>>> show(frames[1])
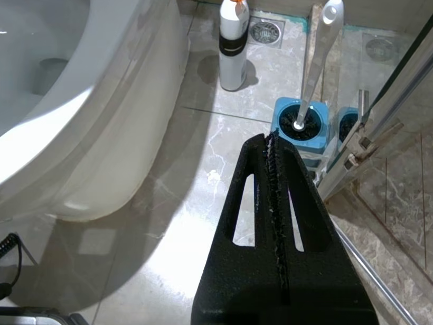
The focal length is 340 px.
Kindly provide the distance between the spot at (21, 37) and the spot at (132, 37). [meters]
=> About 0.279 m, straight-line.
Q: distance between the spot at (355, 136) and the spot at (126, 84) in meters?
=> The distance is about 0.314 m.
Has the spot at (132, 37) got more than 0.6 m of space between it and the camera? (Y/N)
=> N
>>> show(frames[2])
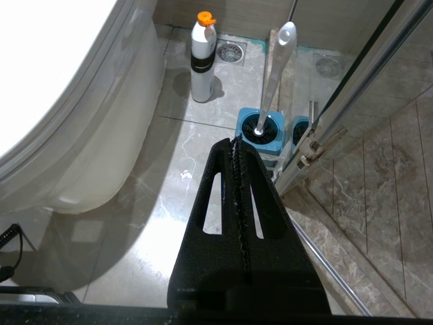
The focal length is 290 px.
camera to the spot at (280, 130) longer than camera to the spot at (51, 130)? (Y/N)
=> Y
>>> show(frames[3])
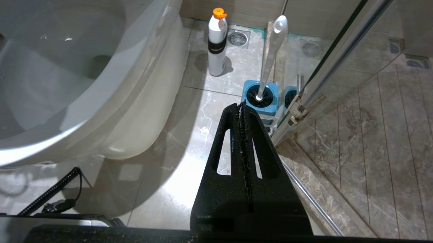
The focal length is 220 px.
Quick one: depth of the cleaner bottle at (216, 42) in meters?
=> It's 0.690 m away.
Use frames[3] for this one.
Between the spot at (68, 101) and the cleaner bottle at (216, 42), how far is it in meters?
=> I'd say 0.448 m.
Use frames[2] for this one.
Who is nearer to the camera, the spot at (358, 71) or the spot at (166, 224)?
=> That would be the spot at (358, 71).
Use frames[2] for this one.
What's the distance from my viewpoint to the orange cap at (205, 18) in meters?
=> I'd estimate 0.612 m.
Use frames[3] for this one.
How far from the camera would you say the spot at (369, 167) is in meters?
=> I'd say 0.693 m.
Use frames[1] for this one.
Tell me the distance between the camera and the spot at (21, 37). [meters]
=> The depth is 0.583 m.
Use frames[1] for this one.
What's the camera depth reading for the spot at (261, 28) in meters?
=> Looks like 0.926 m.
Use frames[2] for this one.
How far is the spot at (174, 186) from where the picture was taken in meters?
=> Somewhere near 0.743 m.
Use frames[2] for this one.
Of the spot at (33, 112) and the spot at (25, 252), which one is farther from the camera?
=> That's the spot at (25, 252).
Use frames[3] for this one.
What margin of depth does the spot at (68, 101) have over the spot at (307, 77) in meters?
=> Something like 0.127 m.
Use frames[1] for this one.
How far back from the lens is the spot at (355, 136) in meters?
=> That's 0.443 m.
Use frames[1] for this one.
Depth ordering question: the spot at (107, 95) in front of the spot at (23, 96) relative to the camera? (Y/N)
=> Y
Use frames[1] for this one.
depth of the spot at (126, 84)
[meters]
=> 0.455 m or so.
